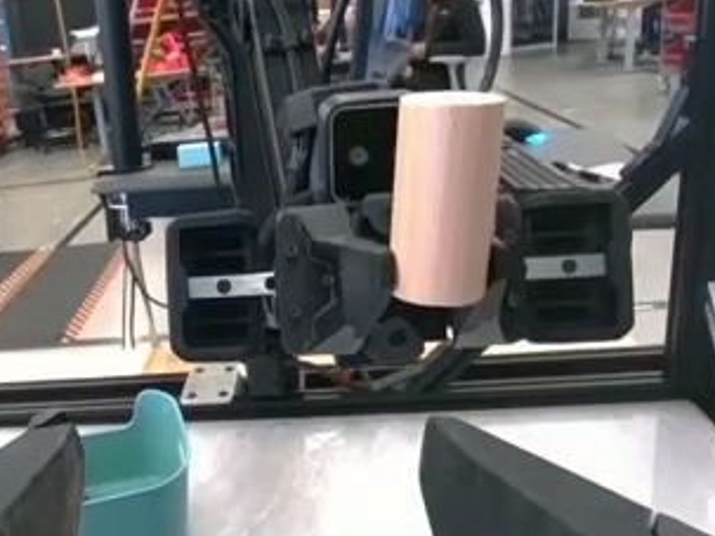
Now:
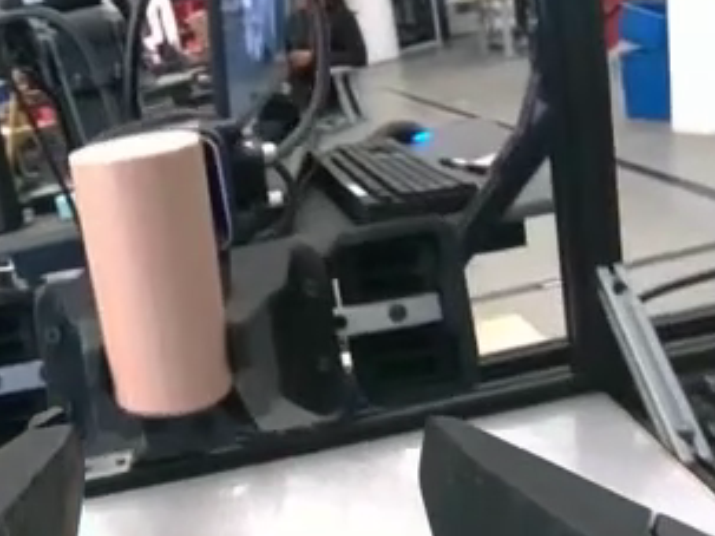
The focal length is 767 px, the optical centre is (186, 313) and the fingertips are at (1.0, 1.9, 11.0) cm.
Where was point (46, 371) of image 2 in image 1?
[276, 281]
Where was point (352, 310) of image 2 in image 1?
[532, 260]
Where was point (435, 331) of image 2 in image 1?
[598, 285]
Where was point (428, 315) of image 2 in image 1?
[594, 270]
